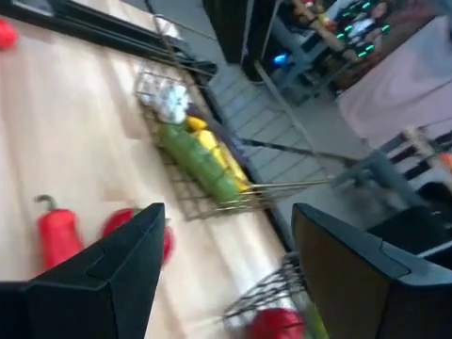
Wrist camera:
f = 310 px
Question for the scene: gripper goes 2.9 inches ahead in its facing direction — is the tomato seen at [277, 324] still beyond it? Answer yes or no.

Yes

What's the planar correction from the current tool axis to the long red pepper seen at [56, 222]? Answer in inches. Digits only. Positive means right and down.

(-5.4, +3.1)

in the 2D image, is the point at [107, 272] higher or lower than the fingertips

Lower

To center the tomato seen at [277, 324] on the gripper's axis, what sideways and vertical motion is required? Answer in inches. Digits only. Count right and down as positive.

(+2.4, +8.0)

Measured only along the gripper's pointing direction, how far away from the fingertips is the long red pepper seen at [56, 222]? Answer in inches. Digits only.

5.1

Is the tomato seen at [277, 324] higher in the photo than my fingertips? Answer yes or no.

No

